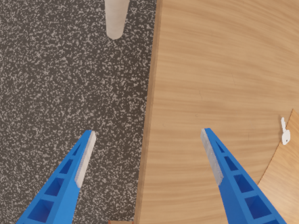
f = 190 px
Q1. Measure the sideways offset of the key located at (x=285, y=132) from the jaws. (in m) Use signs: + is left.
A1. -0.206

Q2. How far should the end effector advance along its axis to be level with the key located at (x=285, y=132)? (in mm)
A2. 74

